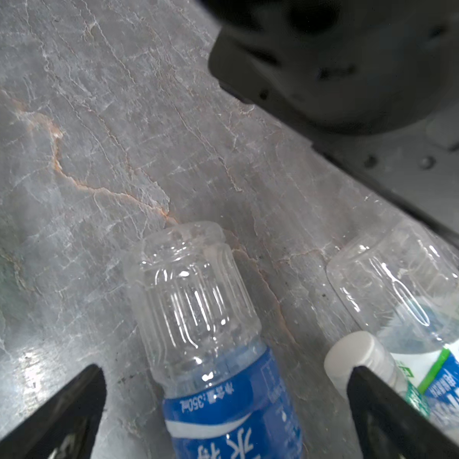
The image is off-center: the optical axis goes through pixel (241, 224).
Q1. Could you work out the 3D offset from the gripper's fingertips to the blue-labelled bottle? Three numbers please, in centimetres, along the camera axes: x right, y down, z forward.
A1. 0.1, 2.2, 1.7

